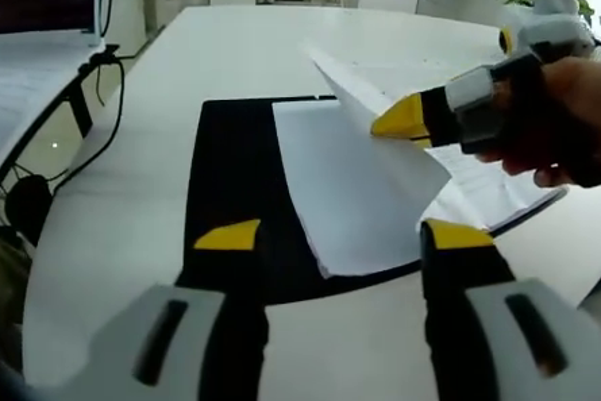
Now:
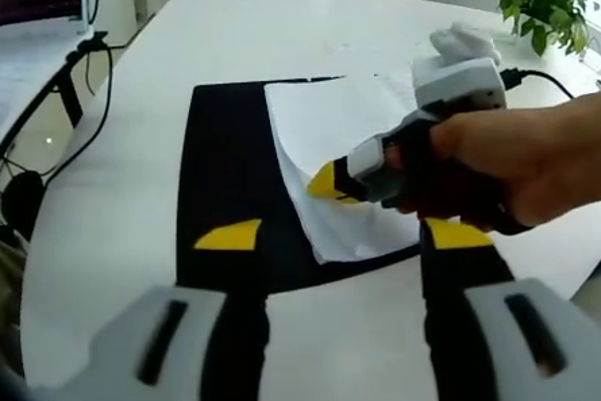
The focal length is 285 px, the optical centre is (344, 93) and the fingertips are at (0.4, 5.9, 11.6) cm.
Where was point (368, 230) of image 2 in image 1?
[372, 245]
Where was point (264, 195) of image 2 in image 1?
[270, 210]
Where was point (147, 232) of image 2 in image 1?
[155, 241]
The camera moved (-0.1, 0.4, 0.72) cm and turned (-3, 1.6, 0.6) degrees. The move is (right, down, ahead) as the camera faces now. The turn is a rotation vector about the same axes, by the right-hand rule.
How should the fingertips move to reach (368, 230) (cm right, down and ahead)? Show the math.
In image 1: (372, 245)
Lens distortion: too large to triangulate
Depth by eye ≈ 23.5 cm
Right of the camera ≈ 2.2 cm
Down from the camera ≈ 12.4 cm
From the fingertips = (right, down, depth) − fingertips = (2.2, 12.4, 23.5) − (0.4, 5.9, 11.6) = (1.8, 6.5, 11.9) cm
Between the fingers? no
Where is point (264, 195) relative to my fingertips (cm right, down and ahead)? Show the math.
In image 1: (270, 210)
Lens distortion: too large to triangulate
Depth by eye ≈ 25.7 cm
Right of the camera ≈ -7.8 cm
Down from the camera ≈ 9.9 cm
From the fingertips = (right, down, depth) − fingertips = (-7.8, 9.9, 25.7) − (0.4, 5.9, 11.6) = (-8.2, 4.0, 14.1) cm
Between the fingers? no
